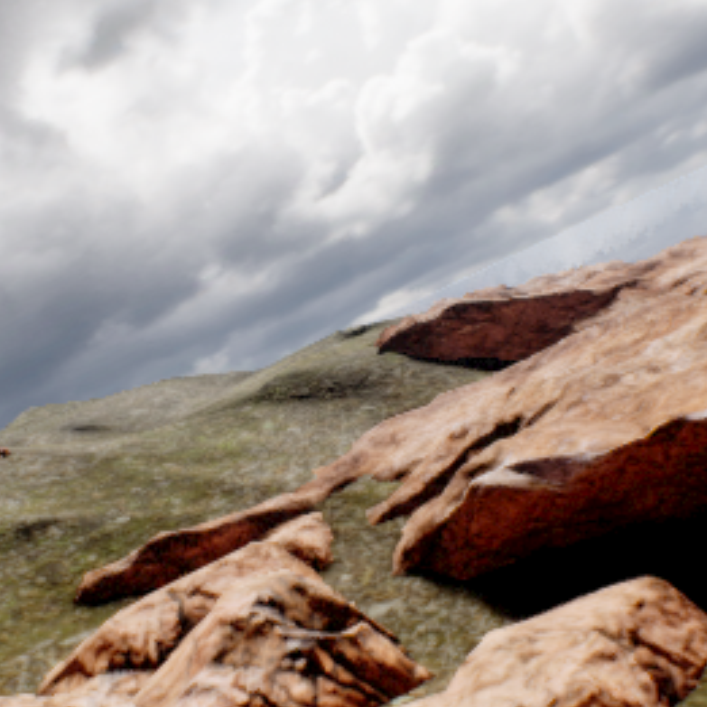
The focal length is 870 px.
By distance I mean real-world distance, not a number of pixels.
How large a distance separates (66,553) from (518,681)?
39.8 meters

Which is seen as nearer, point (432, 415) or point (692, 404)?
point (692, 404)

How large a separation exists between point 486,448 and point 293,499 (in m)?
16.1

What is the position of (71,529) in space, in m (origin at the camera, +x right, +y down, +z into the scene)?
(-22.65, 14.28, 67.16)

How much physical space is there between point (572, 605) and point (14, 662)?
1252 inches

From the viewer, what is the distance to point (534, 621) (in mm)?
41659

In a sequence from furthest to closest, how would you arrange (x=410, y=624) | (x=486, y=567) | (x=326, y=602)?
(x=486, y=567) > (x=410, y=624) > (x=326, y=602)

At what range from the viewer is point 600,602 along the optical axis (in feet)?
136

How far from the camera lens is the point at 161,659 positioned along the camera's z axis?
45499mm

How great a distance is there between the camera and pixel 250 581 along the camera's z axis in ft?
148

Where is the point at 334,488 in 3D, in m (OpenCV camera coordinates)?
(-1.71, 10.54, 66.18)

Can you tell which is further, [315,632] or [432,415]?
[432,415]

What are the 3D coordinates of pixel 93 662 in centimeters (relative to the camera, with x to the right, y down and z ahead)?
(-1410, 1676, 4534)

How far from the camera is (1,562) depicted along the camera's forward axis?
63.4 metres

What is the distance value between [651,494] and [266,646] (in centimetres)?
2422

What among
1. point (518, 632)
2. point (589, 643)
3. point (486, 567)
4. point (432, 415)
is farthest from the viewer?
point (432, 415)

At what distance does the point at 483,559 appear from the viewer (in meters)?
50.6

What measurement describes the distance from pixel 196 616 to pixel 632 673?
24.5 meters

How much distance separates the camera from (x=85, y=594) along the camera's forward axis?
56795 mm

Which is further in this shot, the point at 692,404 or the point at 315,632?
the point at 692,404

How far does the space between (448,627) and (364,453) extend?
86.7ft

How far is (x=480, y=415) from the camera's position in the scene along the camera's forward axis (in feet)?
226

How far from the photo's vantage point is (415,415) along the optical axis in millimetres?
76707
